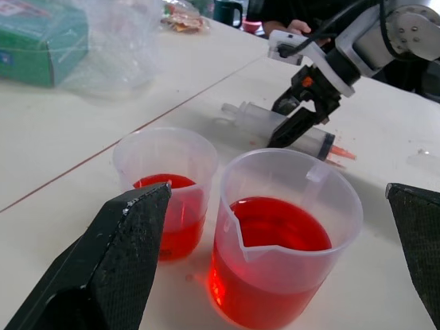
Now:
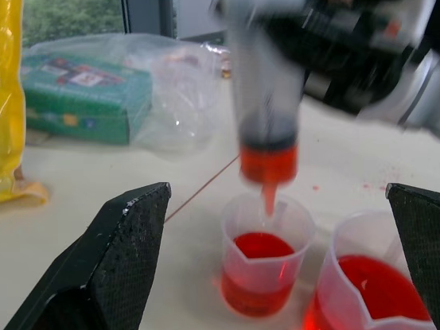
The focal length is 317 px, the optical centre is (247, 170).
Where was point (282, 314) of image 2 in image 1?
[190, 260]
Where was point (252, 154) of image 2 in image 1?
moved
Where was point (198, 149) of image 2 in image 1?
[132, 98]
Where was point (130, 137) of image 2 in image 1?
[56, 79]
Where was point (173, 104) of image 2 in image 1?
[110, 49]
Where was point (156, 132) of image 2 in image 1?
[87, 76]
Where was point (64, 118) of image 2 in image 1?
out of view
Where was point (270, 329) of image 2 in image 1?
[174, 274]
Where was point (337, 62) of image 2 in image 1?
moved
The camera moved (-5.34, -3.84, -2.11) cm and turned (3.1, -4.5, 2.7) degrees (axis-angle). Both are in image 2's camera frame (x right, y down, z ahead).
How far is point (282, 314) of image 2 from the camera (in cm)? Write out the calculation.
Match in image 1: (190, 260)
Lens distortion: small
With the camera's turn undone = (190, 260) rotated by (-3.1, 4.5, -2.7) degrees = (219, 280)
Parallax in x = 219 - 282 = -63 px
Pixels from centre = 219 - 247 = -28 px
Depth = (focal length · move right - pixels from centre · move ahead) / parallax = (317 · (-5.34) - (-28) · (-2.11)) / (-63) = (-1692.78 - 59.08) / (-63) = -1751.86 / (-63) = 27.8 cm
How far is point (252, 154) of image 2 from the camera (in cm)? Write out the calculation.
Match in image 1: it moved, so can't triangulate
Depth by eye ≈ 19.6 cm
